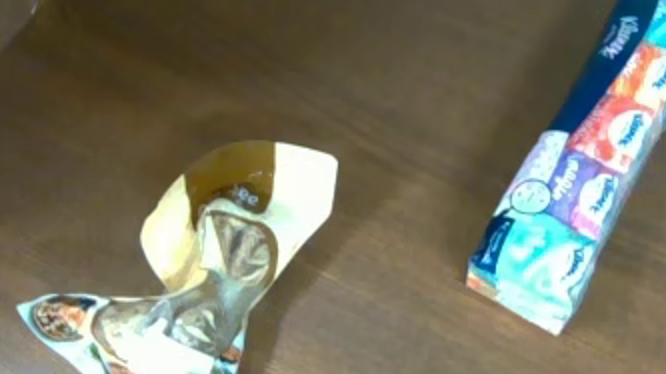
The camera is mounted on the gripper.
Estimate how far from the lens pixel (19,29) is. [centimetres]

Its depth is about 61.8 centimetres.

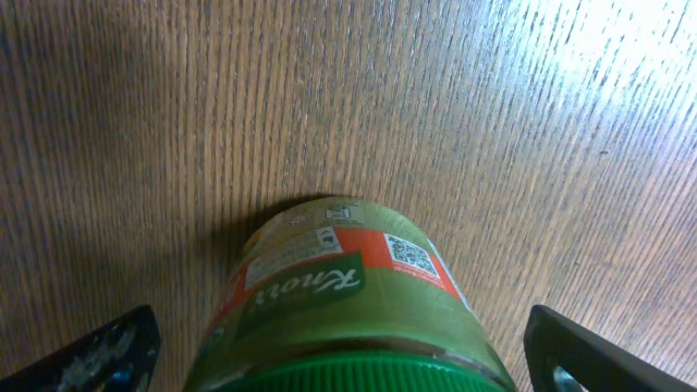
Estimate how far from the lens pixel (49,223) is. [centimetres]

Its depth is about 10.5 centimetres.

